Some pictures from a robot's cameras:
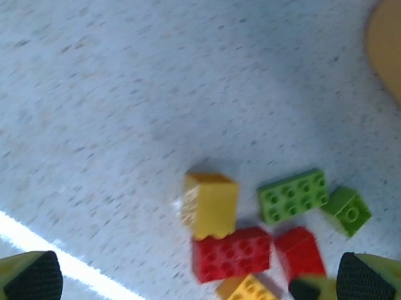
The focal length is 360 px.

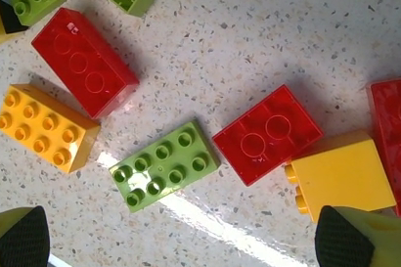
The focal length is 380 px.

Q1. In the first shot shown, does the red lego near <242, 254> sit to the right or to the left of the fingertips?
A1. right

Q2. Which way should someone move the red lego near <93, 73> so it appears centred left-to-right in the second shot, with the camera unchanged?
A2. right

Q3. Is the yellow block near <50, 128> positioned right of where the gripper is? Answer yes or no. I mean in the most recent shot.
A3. no

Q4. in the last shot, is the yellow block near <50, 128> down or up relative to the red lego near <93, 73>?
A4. down

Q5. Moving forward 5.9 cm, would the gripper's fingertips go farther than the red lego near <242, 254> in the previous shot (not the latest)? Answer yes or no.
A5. no

